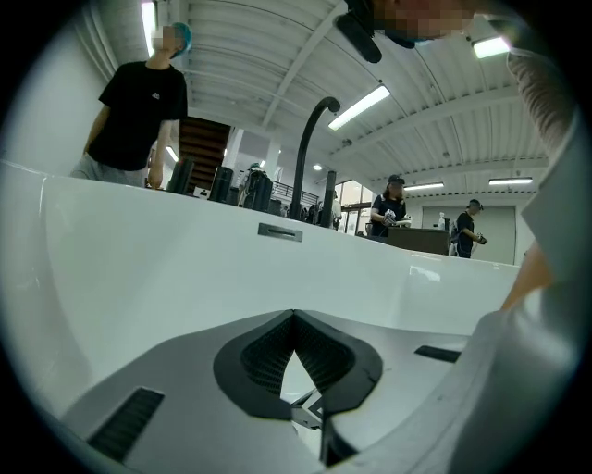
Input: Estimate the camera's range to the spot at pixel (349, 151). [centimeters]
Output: Close to 274.6 cm.
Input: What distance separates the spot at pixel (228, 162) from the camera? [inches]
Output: Roughly 103.5 in.
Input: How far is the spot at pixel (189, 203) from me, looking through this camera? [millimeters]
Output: I'd say 227 mm.
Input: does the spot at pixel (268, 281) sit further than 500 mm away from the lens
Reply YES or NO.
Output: NO.
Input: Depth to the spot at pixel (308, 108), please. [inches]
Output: Approximately 77.7 in.
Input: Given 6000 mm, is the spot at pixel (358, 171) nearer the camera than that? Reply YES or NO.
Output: YES.
